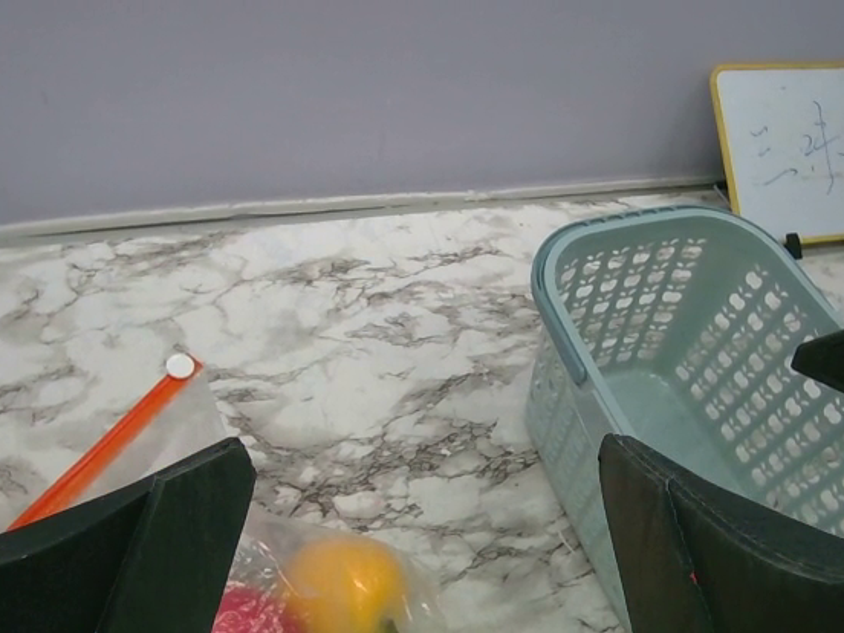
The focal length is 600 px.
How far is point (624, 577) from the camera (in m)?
0.132
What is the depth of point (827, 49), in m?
0.689
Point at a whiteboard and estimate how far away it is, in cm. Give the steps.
Location: (826, 144)
Opposite edges: (822, 66), (827, 239)
Size in pixels = sqrt((827 - 822)^2 + (239 - 66)^2) = 173 px
Actual size ≈ 21.0 cm
Depth = focal length * actual size / size in pixels = 600 * 21.0 / 173 = 72.8 cm
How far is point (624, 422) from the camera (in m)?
0.329
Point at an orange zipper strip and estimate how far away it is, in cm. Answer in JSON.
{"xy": [167, 389], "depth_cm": 34.6}
